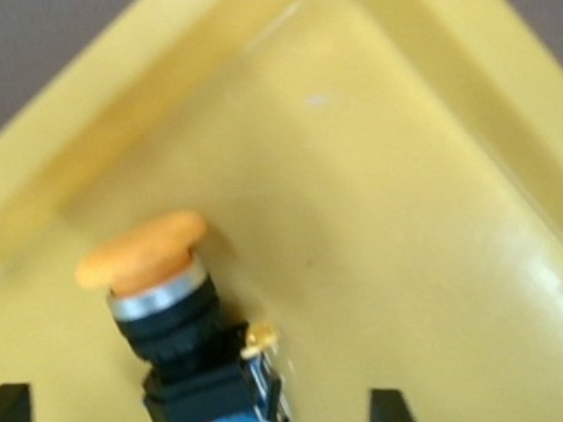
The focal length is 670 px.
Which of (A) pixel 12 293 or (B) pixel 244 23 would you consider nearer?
(B) pixel 244 23

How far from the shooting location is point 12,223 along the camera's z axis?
0.20 metres

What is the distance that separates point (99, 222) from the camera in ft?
0.69

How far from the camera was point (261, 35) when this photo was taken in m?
0.19

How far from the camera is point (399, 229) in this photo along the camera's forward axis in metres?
0.20

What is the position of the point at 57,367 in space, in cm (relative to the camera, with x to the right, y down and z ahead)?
(-7.5, 5.2, 22.2)

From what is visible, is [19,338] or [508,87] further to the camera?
[19,338]

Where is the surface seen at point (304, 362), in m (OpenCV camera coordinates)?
(0.007, 0.048, 0.216)

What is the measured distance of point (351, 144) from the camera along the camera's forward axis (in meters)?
0.20

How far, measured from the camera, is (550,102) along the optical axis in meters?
0.17

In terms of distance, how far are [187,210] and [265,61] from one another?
0.05 metres

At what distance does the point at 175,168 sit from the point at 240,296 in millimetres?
45

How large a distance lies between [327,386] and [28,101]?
131 millimetres

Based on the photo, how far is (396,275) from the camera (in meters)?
0.21

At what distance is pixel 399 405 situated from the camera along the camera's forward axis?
144mm

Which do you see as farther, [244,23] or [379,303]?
[379,303]

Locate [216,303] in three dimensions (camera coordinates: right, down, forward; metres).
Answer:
(-0.019, 0.027, 0.197)

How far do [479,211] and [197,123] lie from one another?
3.46 inches

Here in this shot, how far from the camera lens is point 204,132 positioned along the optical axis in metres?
0.20

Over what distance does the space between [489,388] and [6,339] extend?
0.16m

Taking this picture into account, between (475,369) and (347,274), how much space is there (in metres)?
0.05
